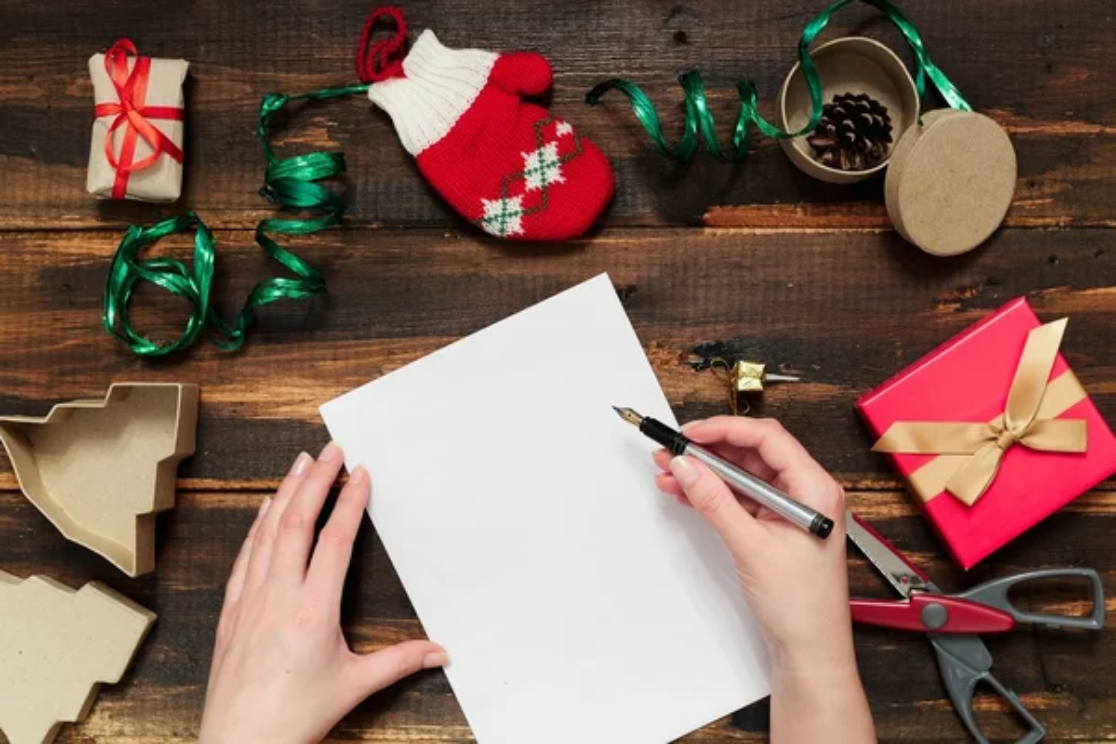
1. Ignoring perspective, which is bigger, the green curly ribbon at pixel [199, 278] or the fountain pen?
In real life, the green curly ribbon.
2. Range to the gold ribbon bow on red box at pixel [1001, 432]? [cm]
It's 93.8 cm away.
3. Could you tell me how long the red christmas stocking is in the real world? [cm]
It's about 19.0 cm long.
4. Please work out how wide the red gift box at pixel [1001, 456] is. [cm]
My estimate is 14.5 cm.
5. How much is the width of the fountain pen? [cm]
Somewhere near 1.2 cm.
